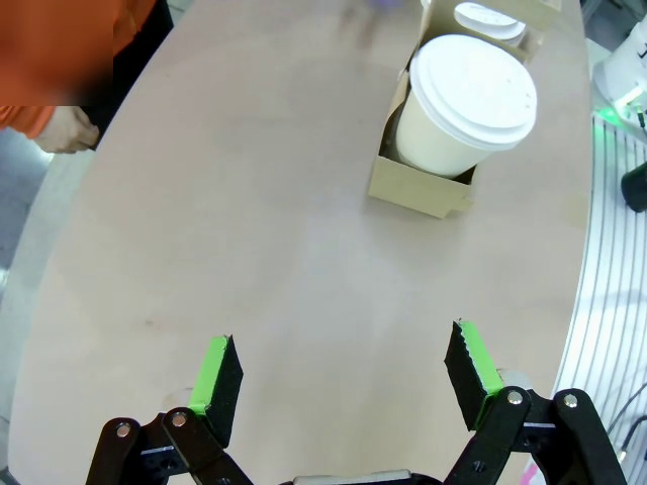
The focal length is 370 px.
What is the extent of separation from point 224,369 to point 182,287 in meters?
0.272

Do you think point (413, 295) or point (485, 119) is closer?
point (485, 119)

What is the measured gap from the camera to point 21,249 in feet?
4.518

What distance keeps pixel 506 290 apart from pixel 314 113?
0.289m

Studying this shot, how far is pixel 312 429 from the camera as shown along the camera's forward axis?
0.328 metres

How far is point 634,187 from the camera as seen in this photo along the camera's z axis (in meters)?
0.490

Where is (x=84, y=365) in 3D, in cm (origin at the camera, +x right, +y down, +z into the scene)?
(-27.7, 13.6, 34.7)

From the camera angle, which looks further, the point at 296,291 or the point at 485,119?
the point at 296,291

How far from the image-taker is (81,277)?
0.370 metres

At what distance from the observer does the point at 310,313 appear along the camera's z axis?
0.354 metres

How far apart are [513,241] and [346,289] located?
0.621 feet

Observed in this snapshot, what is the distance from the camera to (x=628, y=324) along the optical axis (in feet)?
1.513

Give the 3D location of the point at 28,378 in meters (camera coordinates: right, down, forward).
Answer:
(-0.382, 0.169, 0.342)

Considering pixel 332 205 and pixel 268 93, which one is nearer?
pixel 332 205

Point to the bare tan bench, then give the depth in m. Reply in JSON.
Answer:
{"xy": [253, 252], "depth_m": 0.370}

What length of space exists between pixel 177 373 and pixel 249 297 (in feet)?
0.368

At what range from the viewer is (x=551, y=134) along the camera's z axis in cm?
39.0

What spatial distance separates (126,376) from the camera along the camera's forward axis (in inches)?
13.55
